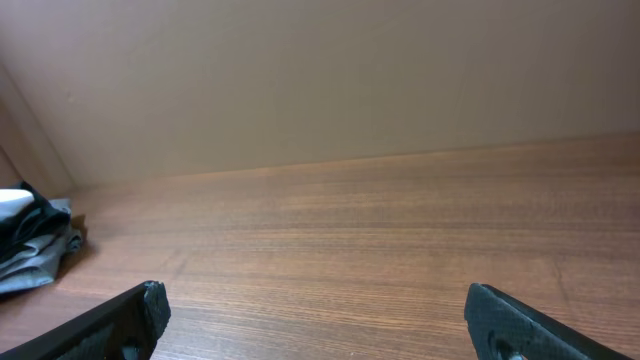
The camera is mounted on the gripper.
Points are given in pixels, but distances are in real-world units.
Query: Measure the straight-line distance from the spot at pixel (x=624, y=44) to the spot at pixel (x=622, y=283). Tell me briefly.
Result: They're about 35.0 cm apart.
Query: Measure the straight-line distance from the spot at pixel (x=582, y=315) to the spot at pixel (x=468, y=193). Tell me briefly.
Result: They're about 20.7 cm apart.
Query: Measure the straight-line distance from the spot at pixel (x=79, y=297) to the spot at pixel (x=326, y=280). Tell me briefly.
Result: They're about 35.0 cm apart.
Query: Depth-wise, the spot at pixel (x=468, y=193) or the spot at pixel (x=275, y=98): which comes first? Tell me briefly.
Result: Closer: the spot at pixel (x=468, y=193)
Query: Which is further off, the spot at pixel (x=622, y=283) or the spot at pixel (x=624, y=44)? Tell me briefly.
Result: The more distant is the spot at pixel (x=624, y=44).
